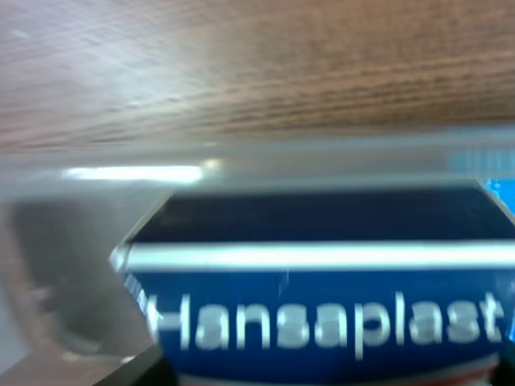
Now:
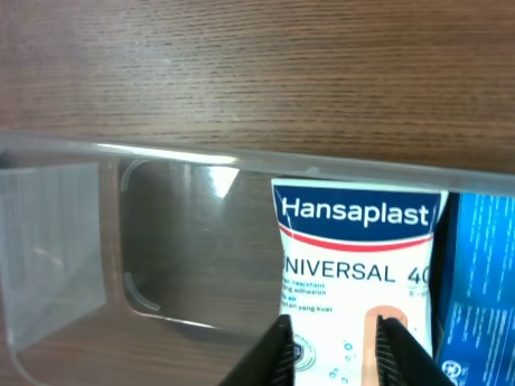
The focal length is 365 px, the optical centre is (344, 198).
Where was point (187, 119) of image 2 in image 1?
[71, 113]
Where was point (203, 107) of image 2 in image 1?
[87, 94]
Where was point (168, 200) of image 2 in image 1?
[77, 223]
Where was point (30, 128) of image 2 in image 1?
out of view
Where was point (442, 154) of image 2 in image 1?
[420, 110]
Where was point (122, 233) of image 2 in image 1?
[32, 271]
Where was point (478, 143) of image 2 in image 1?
[467, 87]
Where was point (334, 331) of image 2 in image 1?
hidden
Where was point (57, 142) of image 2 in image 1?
out of view
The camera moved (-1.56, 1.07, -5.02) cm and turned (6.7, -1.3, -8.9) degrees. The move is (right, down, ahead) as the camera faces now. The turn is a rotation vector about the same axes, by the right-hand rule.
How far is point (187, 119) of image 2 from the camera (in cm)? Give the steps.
Same point in image 1: (71, 113)
Lens distortion: small
Corrected for the turn = (71, 113) rotated by (-6.7, 1.3, 8.9) degrees = (103, 119)
Shift in x = 103 − 187 = -84 px
Pixels from centre = 103 − 344 = -241 px
Depth = (focal length × move right − pixels from centre × move ahead) / shift = (365 × (-1.56) − (-241) × (-5.02)) / (-84) = (-569.4 − 1209.82) / (-84) = -1779.22 / (-84) = 21.2 cm
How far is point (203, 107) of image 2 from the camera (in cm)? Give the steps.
Same point in image 1: (87, 94)
Lens distortion: small
Corrected for the turn = (87, 94) rotated by (-6.7, 1.3, 8.9) degrees = (122, 104)
Shift in x = 122 − 203 = -81 px
Pixels from centre = 122 − 344 = -222 px
Depth = (focal length × move right − pixels from centre × move ahead) / shift = (365 × (-1.56) − (-222) × (-5.02)) / (-81) = (-569.4 − 1114.44) / (-81) = -1683.84 / (-81) = 20.8 cm
